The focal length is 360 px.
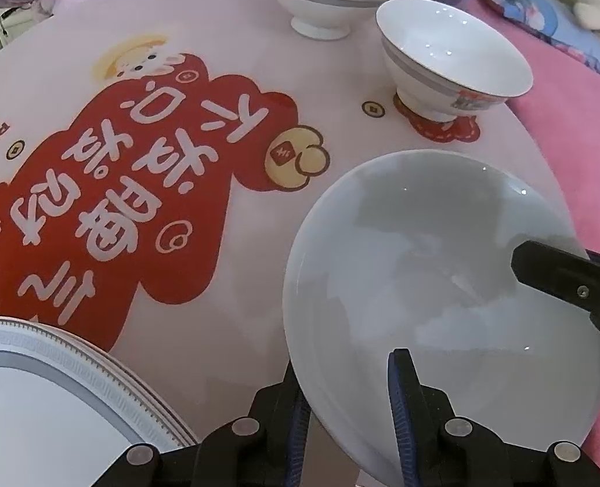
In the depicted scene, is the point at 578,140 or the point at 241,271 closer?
the point at 241,271

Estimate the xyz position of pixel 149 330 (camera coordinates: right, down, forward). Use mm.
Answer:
(-83, 46, 184)

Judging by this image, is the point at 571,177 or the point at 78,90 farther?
the point at 571,177

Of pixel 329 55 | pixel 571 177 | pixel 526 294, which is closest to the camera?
pixel 526 294

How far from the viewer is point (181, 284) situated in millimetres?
199

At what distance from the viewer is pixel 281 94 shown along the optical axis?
10.77 inches

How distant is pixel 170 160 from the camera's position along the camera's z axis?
0.23m

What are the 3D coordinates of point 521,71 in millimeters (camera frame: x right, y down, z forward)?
(167, -138, 225)

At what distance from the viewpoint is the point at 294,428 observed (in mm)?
79

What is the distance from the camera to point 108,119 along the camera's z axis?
0.809 ft

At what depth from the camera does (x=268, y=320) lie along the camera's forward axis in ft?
0.64

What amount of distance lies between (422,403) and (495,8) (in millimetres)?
997

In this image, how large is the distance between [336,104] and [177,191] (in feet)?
0.46

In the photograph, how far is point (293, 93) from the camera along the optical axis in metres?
0.28

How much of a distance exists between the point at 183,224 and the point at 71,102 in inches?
6.76

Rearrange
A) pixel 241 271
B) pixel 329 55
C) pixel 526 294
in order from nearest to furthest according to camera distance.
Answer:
pixel 526 294 → pixel 241 271 → pixel 329 55

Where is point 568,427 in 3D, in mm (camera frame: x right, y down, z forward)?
(108, 75, 106)

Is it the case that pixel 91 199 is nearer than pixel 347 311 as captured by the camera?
No

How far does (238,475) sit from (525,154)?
338 mm

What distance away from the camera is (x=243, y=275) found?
0.21 m

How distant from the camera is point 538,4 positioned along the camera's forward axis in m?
0.70

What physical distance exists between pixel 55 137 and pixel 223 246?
0.18 m

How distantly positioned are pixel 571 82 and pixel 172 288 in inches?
36.10
